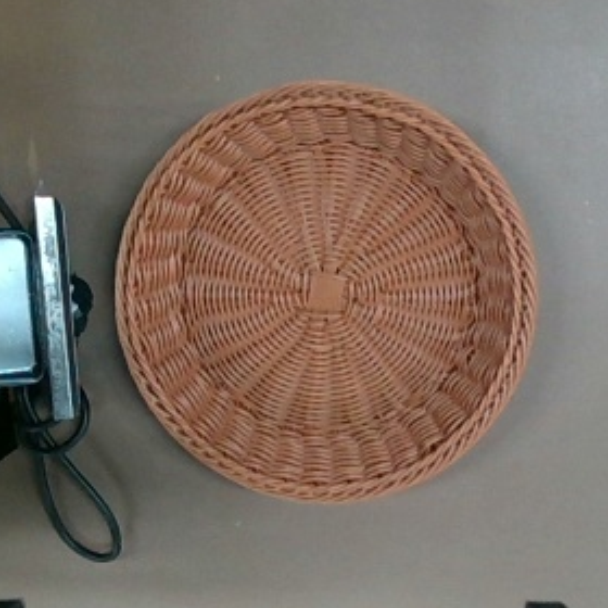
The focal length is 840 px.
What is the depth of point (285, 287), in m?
0.619
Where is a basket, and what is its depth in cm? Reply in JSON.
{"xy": [326, 268], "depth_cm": 61.4}
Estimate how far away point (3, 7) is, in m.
0.605
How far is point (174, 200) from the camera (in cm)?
59.0
